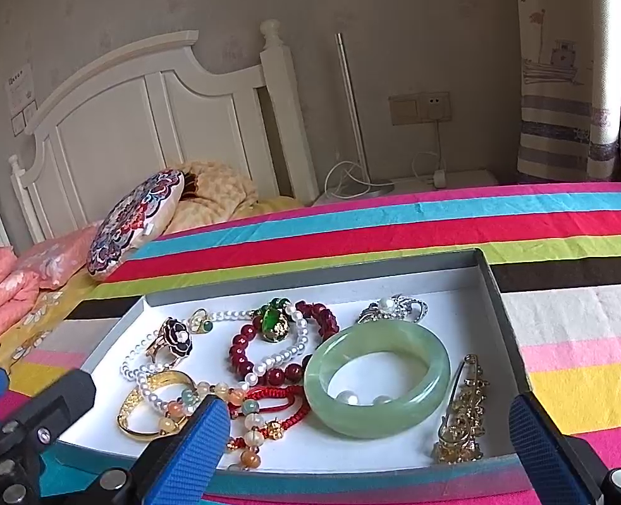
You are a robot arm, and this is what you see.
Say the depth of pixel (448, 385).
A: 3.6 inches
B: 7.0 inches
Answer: B
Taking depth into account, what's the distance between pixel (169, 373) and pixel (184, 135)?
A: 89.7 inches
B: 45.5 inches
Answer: B
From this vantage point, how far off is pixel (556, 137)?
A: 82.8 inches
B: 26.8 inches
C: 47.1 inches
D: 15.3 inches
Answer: B
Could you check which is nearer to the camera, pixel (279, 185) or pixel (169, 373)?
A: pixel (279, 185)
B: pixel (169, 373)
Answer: B
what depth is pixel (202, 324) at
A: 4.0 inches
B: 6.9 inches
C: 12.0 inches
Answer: C
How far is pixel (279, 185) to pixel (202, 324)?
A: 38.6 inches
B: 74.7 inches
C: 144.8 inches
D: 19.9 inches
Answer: A
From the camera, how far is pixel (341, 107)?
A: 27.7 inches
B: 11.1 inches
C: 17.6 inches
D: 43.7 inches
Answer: D
